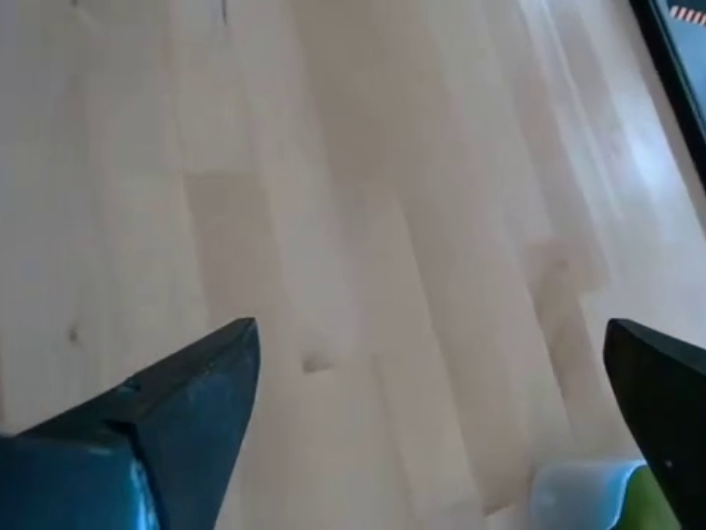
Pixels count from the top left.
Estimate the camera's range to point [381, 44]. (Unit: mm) around 378 mm
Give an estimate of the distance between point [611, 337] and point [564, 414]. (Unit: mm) around 274 mm
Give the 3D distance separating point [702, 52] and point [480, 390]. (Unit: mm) around 2972 mm
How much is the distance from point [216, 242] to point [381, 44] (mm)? around 212 mm
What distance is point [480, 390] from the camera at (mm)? around 322 mm
